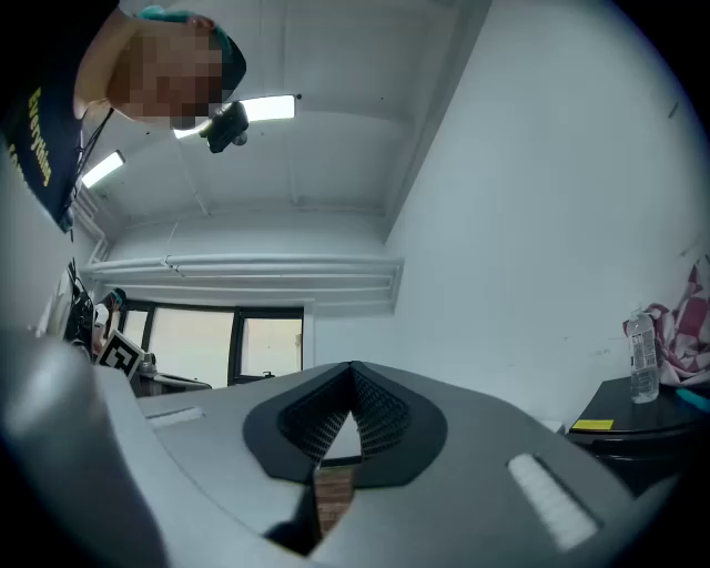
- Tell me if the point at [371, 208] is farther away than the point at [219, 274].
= Yep.
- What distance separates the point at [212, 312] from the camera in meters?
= 1.88
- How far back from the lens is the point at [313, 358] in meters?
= 1.62
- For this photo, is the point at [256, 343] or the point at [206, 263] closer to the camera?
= point at [206, 263]
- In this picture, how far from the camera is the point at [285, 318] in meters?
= 2.02
